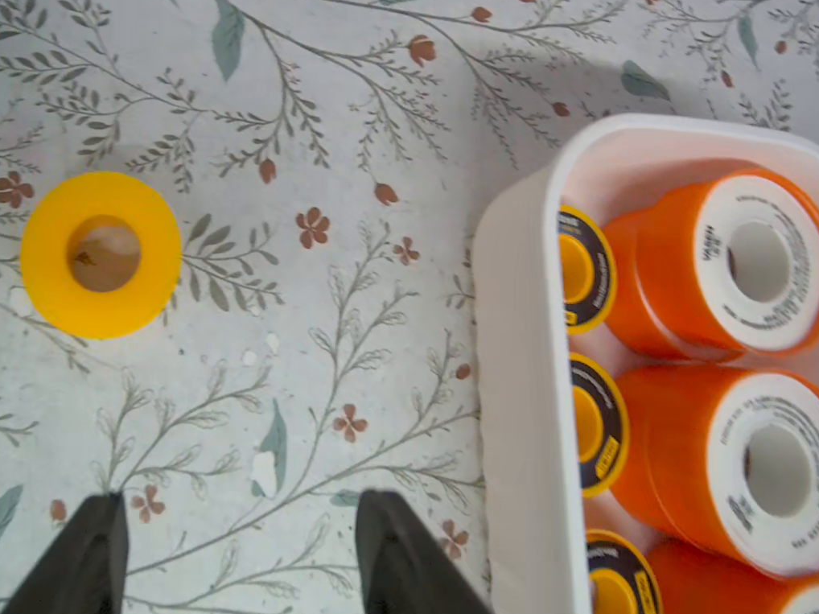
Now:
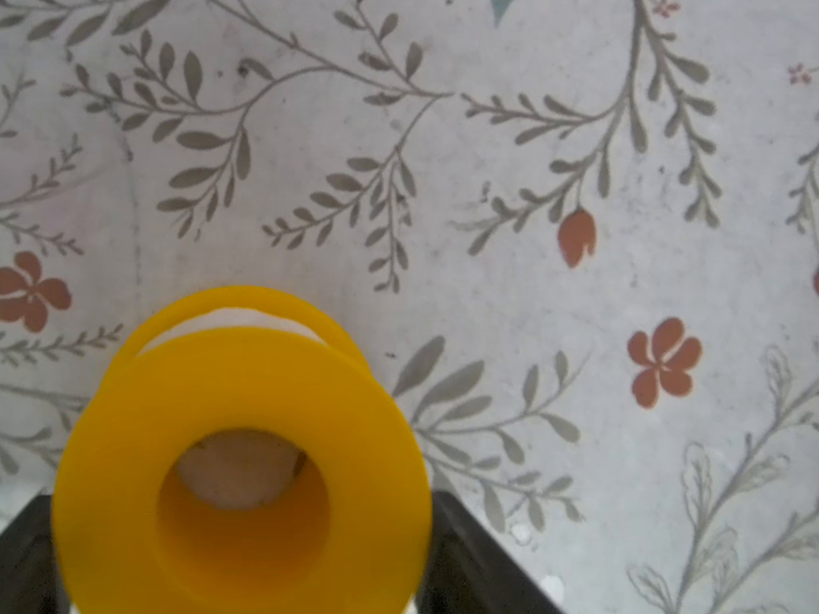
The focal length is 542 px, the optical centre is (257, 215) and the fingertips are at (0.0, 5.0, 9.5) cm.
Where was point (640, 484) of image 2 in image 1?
[309, 286]
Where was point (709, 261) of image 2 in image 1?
[327, 182]
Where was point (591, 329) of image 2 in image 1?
[278, 212]
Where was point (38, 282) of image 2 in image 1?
[18, 185]
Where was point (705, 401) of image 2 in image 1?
[334, 246]
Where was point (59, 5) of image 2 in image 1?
[36, 69]
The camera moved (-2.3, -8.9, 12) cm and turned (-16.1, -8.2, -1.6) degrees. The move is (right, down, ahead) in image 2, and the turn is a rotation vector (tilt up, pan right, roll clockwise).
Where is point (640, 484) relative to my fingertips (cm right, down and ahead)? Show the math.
Match in image 1: (309, 286)
Lens distortion: small
Corrected for the turn = (309, 286) rotated by (16.1, 8.2, 1.6) degrees = (390, 135)
Parallax in y = 135 - 484 = -349 px
Pixels from centre = 135 - 215 = -80 px
Depth = (focal length * move down - pixels from centre * move ahead) / parallax = (542 * (-8.9) - (-80) * 12) / (-349) = (-4823.8 - (-960)) / (-349) = -3863.8 / (-349) = 11.1 cm
Right of the camera: about 7.9 cm
Down from the camera: about 5.2 cm
Offset = (right, down, depth) - fingertips = (7.9, 5.2, 11.1) - (0.0, 5.0, 9.5) = (7.9, 0.2, 1.6) cm
Between the fingers? no
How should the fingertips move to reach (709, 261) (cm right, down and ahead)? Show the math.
Match in image 1: (327, 182)
Lens distortion: small
Corrected for the turn = (327, 182) rotated by (16.1, 8.2, 1.6) degrees = (418, 22)
Parallax in x = 418 - 709 = -291 px
Pixels from centre = 418 - 257 = 161 px
Depth = (focal length * move right - pixels from centre * move ahead) / parallax = (542 * (-2.3) - 161 * 12) / (-291) = (-1246.6 - 1932) / (-291) = -3178.6 / (-291) = 10.9 cm
Right of the camera = (x - centre x) * depth / focal length = (709 - 257) * 10.9 / 542 = 9.1 cm
Down from the camera = (y - centre y) * depth / focal length = (261 - 215) * 10.9 / 542 = 0.9 cm
Offset = (right, down, depth) - fingertips = (9.1, 0.9, 10.9) - (0.0, 5.0, 9.5) = (9.1, -4.1, 1.4) cm
Between the fingers? no
